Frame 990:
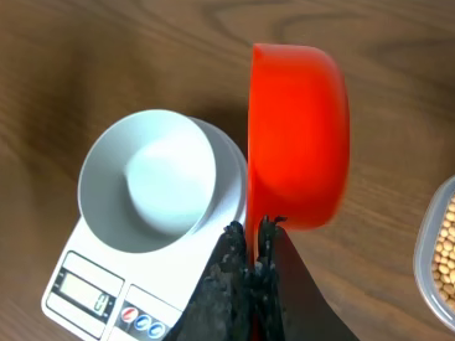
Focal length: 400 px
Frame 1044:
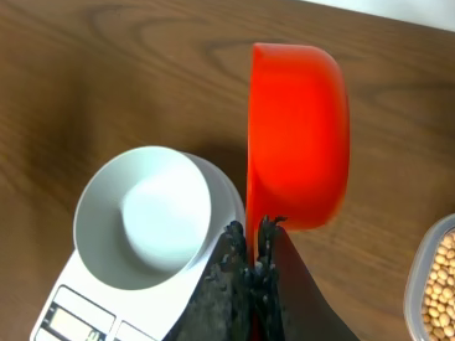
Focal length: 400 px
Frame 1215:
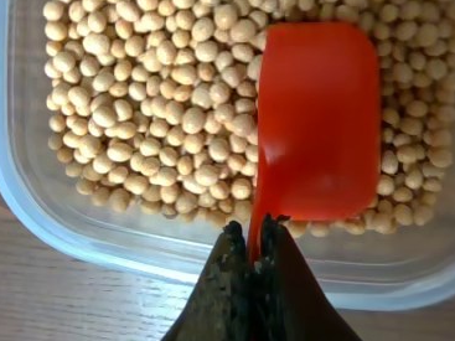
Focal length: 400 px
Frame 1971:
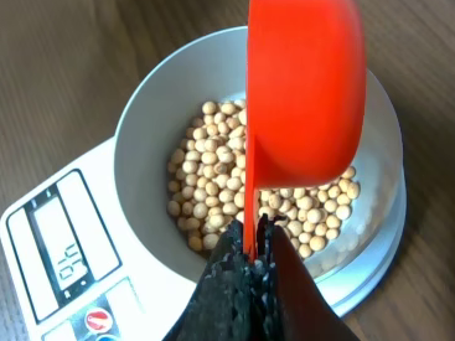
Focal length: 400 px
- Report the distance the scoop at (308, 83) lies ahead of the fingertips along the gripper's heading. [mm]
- 19 millimetres.
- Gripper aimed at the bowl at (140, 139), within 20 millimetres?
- No.
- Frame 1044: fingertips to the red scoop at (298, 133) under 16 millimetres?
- No.
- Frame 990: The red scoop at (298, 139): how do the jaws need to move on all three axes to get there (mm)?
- Right 14 millimetres / up 24 millimetres / forward 19 millimetres.
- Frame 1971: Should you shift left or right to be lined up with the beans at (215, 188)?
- Left.
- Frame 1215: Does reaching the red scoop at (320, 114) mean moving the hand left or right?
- Right.
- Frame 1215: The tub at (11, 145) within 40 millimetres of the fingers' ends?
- No.
